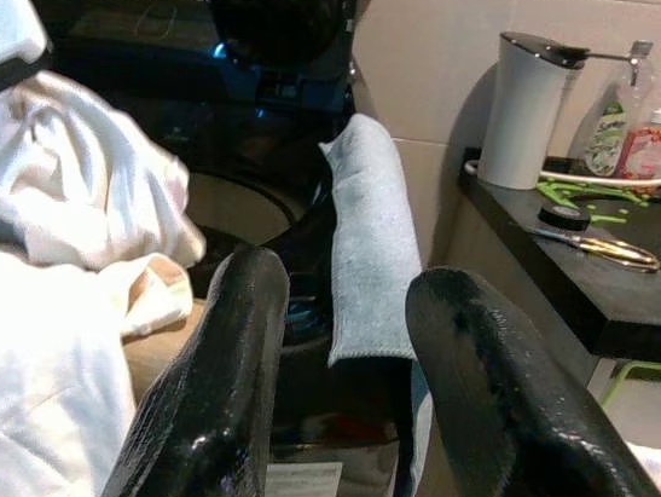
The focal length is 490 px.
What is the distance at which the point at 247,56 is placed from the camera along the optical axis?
57.2 centimetres

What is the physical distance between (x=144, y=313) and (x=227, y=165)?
425mm

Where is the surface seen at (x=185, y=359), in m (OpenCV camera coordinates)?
(-0.020, 0.015, 0.067)

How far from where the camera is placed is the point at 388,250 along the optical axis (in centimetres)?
27.7

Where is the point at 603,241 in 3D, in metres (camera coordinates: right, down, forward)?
(0.349, -0.009, 0.637)

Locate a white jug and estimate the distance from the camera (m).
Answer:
[526, 108], 0.790 m

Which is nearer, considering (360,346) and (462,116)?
(360,346)

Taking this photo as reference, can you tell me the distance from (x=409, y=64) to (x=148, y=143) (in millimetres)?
704

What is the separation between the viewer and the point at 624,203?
0.816 metres

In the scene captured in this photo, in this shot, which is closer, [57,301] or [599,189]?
[57,301]

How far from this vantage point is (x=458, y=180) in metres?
0.939

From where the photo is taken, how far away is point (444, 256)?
102.4cm

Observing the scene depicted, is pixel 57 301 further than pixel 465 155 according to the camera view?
No

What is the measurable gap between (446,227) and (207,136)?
552 mm

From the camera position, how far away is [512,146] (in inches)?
31.94

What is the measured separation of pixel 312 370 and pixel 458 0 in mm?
803

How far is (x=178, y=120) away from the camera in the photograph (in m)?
0.621

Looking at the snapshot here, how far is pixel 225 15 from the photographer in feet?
1.731
